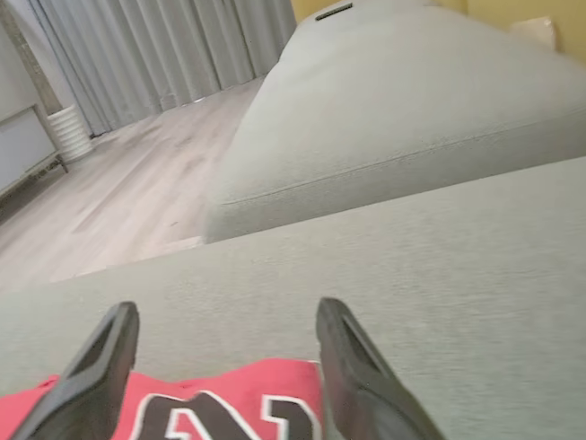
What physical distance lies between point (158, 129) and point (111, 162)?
53.8 cm

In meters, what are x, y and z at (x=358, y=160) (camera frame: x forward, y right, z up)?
(0.599, 0.081, 0.074)

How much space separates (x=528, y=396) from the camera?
0.188 m

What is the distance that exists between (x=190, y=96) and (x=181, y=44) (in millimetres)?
412

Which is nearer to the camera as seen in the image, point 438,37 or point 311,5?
point 438,37

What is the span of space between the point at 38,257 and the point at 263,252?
1.686 m

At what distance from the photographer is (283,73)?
3.980 ft

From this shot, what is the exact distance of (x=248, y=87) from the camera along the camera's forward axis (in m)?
3.580

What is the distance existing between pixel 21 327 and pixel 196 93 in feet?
12.365

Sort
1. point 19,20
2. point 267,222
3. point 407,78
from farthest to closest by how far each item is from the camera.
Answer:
point 19,20
point 407,78
point 267,222

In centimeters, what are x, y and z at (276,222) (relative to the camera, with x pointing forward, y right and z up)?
(61.0, -2.3, -0.3)

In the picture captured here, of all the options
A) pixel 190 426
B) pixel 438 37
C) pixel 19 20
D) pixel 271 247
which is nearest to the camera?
pixel 190 426

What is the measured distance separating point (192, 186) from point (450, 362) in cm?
172.6

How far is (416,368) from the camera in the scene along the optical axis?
0.698ft

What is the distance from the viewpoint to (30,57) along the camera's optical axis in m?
3.168

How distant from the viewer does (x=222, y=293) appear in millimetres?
325

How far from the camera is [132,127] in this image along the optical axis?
3797 millimetres

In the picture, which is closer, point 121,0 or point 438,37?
point 438,37

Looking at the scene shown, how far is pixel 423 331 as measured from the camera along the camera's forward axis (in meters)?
0.233

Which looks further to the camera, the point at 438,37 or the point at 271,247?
the point at 438,37

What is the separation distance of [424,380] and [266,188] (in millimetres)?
443

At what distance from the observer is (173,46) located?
3.737 meters

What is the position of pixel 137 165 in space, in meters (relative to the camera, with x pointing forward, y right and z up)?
(2.510, -0.895, 0.319)
